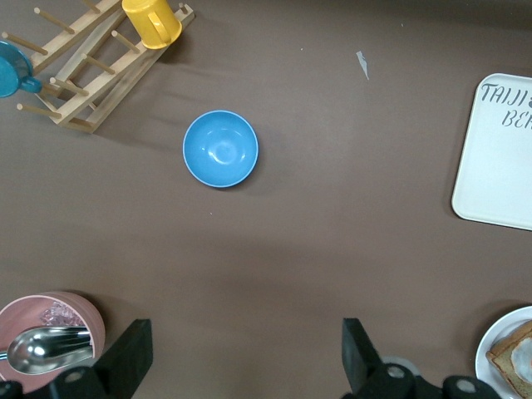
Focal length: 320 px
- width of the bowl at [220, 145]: 0.134 meters
